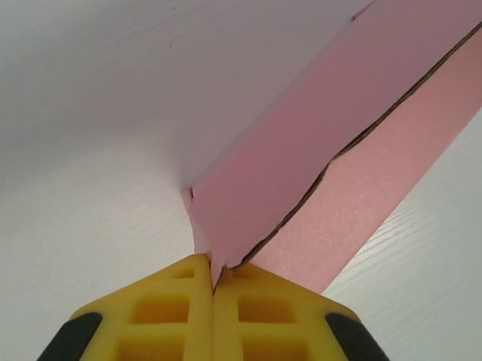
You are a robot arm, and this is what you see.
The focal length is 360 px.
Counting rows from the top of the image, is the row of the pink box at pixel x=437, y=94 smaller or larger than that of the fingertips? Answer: smaller
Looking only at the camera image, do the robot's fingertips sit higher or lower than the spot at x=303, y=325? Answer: higher
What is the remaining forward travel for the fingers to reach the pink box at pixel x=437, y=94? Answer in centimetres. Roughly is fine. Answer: 16 cm
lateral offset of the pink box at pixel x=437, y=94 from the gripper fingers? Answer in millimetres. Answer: 142 mm right
